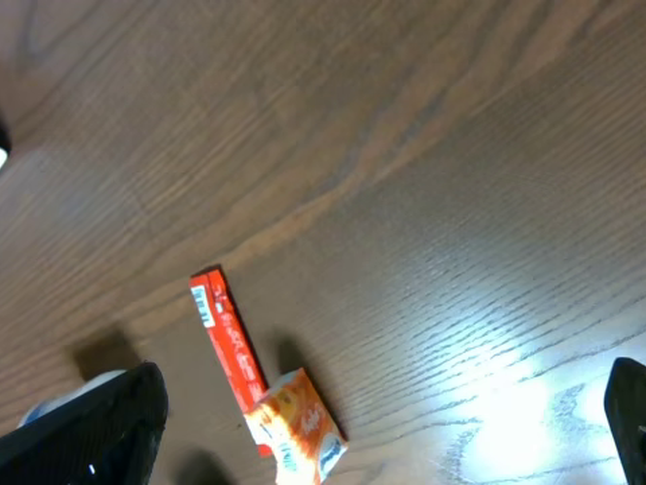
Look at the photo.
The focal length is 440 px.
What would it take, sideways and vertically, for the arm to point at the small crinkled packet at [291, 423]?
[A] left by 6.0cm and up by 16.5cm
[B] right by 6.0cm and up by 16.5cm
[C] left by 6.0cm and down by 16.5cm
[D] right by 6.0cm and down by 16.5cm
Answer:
[C] left by 6.0cm and down by 16.5cm
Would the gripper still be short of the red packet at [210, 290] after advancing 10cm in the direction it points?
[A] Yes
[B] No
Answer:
[A] Yes
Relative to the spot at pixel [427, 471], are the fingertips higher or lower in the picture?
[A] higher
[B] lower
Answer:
[A] higher
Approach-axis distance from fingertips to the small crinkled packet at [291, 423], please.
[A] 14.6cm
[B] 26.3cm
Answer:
[A] 14.6cm
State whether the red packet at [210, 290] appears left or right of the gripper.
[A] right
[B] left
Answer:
[B] left
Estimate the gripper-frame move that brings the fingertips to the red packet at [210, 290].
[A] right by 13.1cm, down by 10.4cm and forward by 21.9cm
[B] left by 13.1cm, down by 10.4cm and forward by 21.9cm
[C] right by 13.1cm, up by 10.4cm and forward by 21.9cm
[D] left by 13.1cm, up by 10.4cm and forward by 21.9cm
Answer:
[B] left by 13.1cm, down by 10.4cm and forward by 21.9cm
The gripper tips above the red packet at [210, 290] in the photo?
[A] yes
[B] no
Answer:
[B] no
